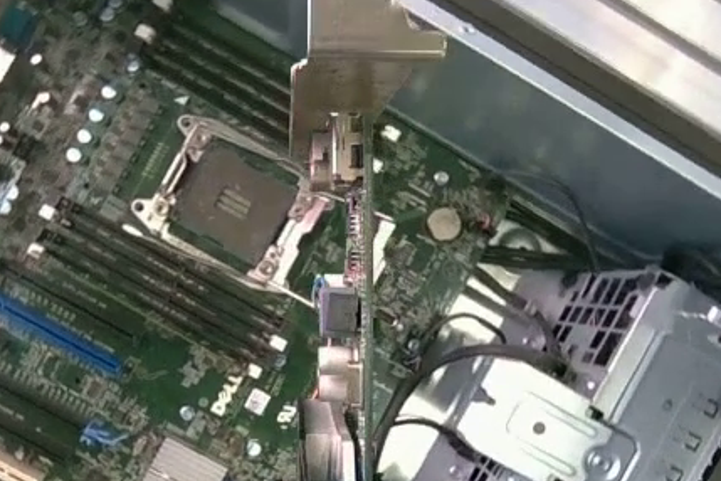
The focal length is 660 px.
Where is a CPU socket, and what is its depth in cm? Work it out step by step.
Pixel: (234, 207)
Edges: (168, 170), (302, 237)
Size in the image = √((302 - 168)² + (237 - 170)²) = 150 px
Real size ≈ 8.7 cm
Distance from the camera = focal length · real size / size in the image = 660 · 8.7 / 150 = 38.3 cm
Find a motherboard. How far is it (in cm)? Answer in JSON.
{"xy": [96, 345], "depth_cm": 38.5}
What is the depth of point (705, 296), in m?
0.321
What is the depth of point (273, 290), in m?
0.386
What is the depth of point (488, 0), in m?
0.240
